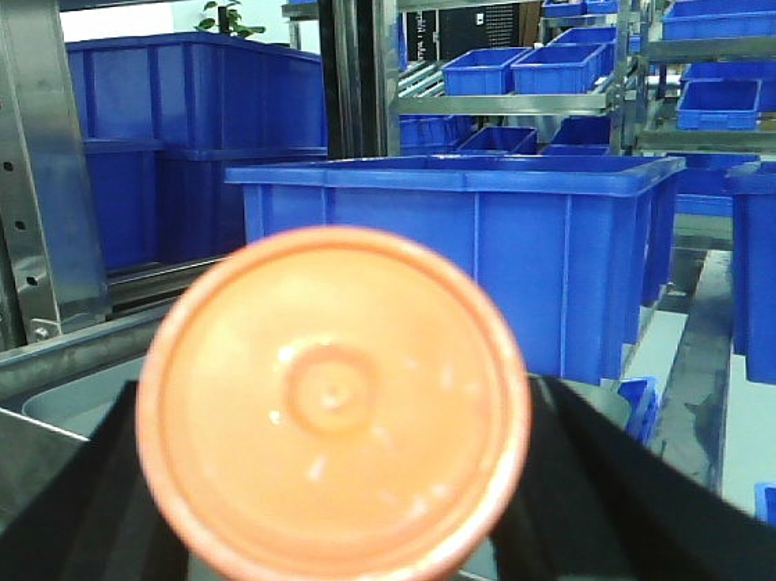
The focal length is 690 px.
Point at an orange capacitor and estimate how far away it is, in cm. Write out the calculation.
Position in the image: (333, 395)
Edges: (138, 410), (529, 410)
Span in the image = 529 - 138 = 391 px
True span ≈ 5.1 cm
Depth = focal length × true span / span in the image = 690 × 5.1 / 391 = 9.0 cm
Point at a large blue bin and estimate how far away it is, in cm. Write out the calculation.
Position in the image: (197, 90)
Edges: (196, 32), (196, 149)
Span in the image = 149 - 32 = 117 px
True span ≈ 16.4 cm
Depth = focal length × true span / span in the image = 690 × 16.4 / 117 = 96.7 cm
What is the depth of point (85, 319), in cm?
61.7
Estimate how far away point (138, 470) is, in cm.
9.4
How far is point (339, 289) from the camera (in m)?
0.10
